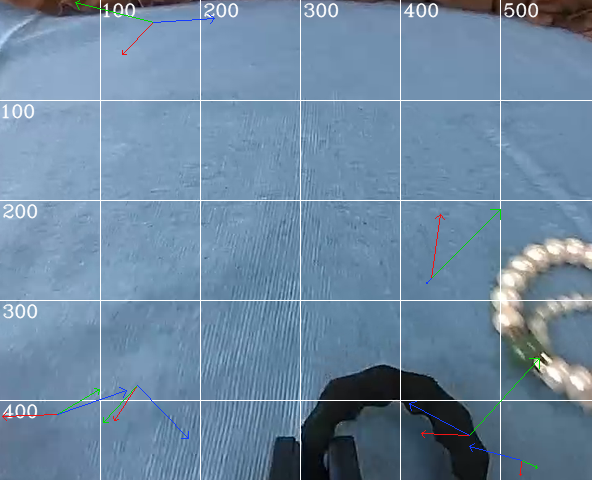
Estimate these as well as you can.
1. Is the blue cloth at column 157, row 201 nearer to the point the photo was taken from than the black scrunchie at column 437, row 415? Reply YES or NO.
NO
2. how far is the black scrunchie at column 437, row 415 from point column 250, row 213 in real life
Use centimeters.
9.9 cm
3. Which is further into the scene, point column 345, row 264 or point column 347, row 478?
Point column 345, row 264
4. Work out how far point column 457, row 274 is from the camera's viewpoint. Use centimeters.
16.8 cm
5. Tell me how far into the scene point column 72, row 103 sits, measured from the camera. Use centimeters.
24.1 cm
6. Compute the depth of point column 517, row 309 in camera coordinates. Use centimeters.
15.5 cm
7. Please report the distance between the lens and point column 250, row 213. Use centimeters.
18.6 cm
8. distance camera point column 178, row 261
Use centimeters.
17.1 cm
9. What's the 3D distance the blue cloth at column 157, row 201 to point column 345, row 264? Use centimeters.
7.8 cm
